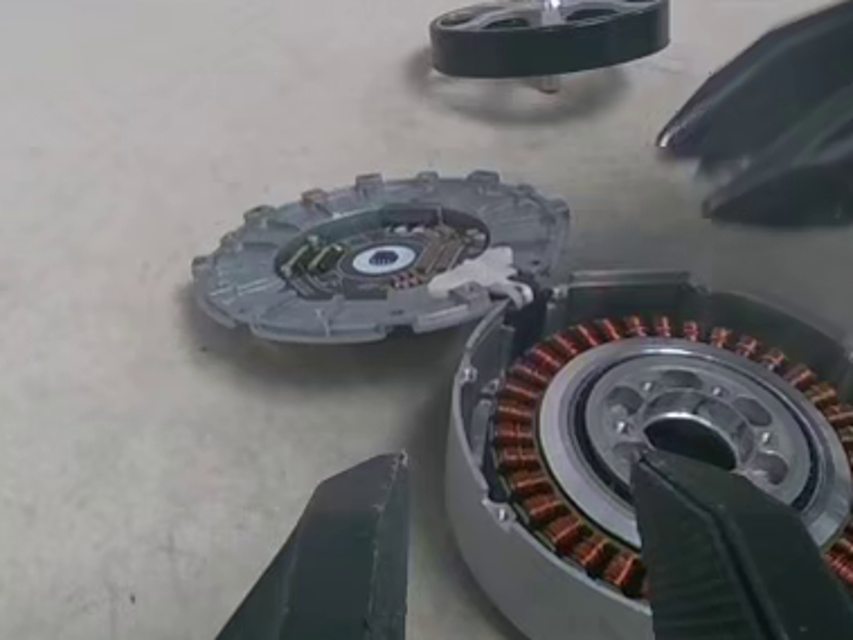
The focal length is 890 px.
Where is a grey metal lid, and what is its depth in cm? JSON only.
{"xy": [336, 264], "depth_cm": 17.6}
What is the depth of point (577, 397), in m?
0.14
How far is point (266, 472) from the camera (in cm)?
15.0
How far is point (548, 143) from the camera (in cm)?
23.2
